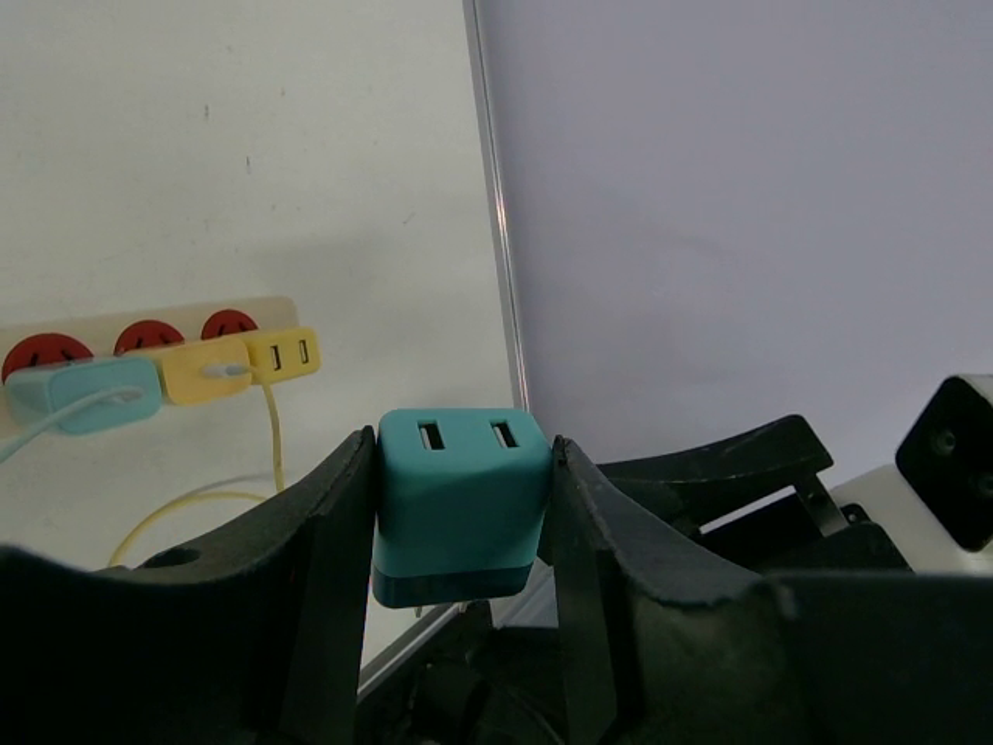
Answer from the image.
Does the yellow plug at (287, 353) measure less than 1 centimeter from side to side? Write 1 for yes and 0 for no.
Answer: 0
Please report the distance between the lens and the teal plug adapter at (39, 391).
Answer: Around 23 centimeters.
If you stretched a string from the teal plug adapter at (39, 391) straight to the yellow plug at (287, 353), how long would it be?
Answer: Around 11 centimeters.
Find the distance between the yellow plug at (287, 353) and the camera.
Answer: Around 32 centimeters.
